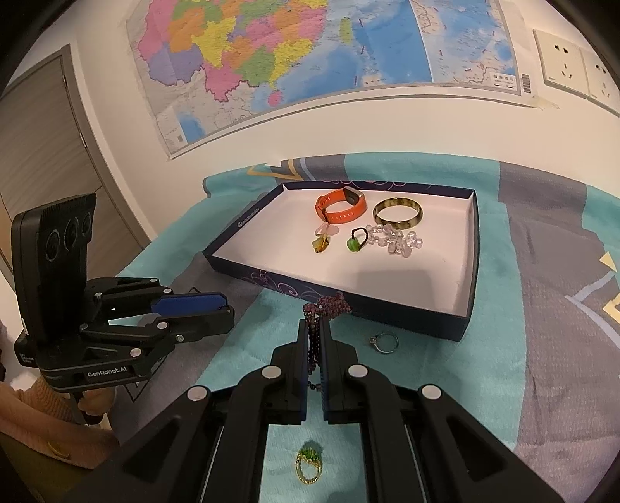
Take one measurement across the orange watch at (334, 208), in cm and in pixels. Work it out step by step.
Actual size: about 6.4 cm
Opposite edges: (318, 215), (364, 197)
Size in pixels = sqrt((364 - 318)^2 + (215 - 197)^2) = 49 px
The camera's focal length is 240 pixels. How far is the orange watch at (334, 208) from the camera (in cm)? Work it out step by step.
Distance = focal length * actual size / size in pixels = 240 * 6.4 / 49 = 31.3 cm
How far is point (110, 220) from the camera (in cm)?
101.4
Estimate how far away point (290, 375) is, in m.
0.079
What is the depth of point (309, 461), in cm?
11.1
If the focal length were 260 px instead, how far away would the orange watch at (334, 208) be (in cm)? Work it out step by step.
Distance = focal length * actual size / size in pixels = 260 * 6.4 / 49 = 34.0 cm
